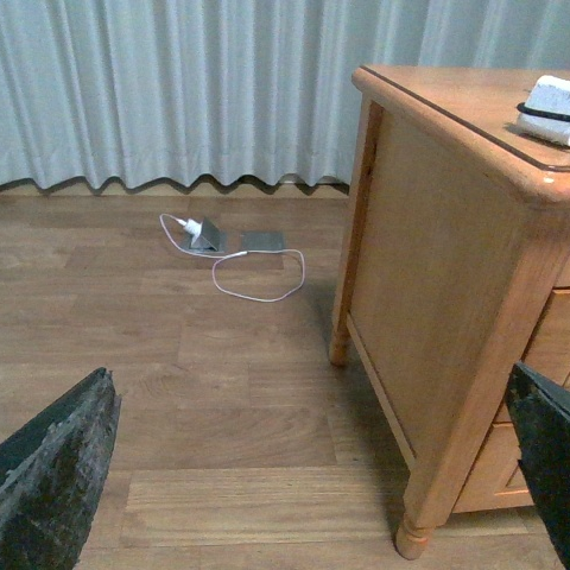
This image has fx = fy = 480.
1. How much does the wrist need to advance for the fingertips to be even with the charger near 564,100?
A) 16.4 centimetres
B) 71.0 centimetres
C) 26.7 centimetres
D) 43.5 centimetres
C
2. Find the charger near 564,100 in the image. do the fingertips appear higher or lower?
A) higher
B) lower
B
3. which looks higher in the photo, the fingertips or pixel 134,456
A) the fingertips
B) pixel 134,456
A
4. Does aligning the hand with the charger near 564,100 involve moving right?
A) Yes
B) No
A
